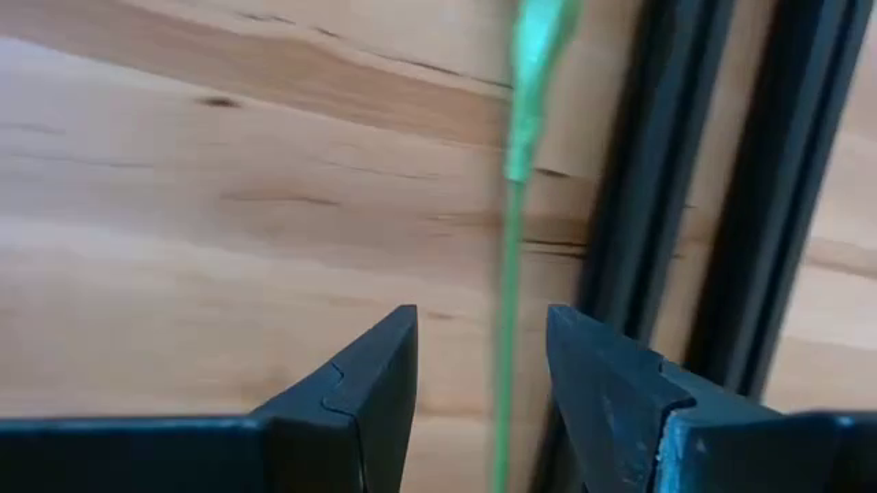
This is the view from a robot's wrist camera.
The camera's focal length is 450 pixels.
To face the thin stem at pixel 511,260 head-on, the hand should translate 10 mm right and 0 mm up.
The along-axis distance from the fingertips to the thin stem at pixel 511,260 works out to 39 mm.
